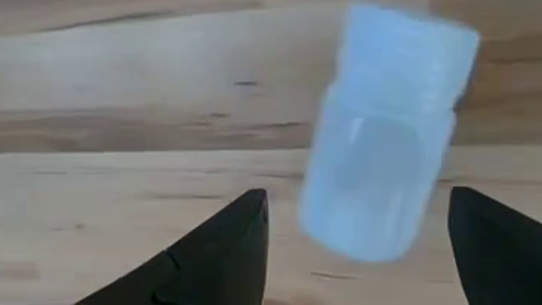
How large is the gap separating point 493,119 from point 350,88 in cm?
4.6

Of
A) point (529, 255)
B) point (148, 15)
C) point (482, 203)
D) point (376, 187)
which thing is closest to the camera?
point (529, 255)

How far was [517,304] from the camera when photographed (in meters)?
0.074

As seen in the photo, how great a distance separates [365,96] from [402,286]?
0.075 m

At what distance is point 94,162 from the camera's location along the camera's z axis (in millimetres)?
185

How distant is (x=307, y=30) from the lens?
0.140m

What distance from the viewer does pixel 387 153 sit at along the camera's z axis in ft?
0.379

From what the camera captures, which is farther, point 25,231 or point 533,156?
point 25,231

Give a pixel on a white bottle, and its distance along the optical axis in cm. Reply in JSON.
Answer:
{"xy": [384, 135], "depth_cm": 11.4}

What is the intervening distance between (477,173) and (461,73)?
0.125 ft

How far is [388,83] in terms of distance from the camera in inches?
4.34

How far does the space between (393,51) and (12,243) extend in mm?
185

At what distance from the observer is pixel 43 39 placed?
17.4 centimetres

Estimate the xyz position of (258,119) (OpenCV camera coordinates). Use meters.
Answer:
(-0.003, -0.011, 0.155)

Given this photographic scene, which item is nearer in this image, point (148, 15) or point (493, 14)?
point (493, 14)

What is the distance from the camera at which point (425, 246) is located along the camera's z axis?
0.491 feet

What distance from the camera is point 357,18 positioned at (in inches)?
4.51

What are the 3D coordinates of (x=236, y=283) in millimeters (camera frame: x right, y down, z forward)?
(-5, 21, 80)
